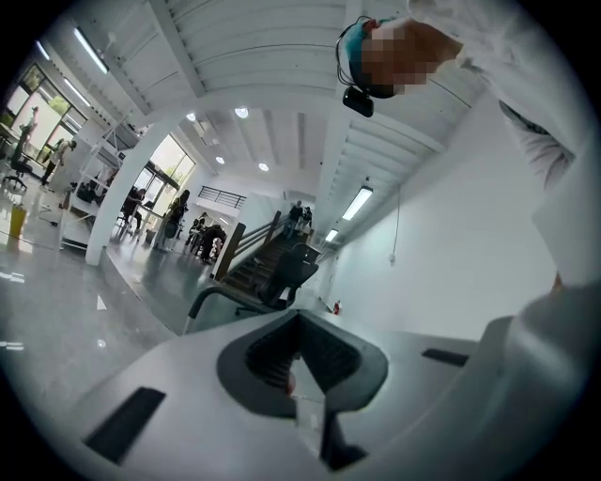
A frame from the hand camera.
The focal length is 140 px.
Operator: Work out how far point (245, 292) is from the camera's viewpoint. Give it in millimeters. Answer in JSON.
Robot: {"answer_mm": 2567}
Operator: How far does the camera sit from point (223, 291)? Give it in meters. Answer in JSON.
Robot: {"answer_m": 0.556}
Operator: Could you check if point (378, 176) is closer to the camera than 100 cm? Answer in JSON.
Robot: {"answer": false}
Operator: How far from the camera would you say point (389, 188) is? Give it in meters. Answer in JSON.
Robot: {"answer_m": 2.052}
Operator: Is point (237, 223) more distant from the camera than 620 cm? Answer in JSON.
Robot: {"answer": false}
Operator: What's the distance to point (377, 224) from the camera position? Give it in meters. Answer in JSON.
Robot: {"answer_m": 2.433}
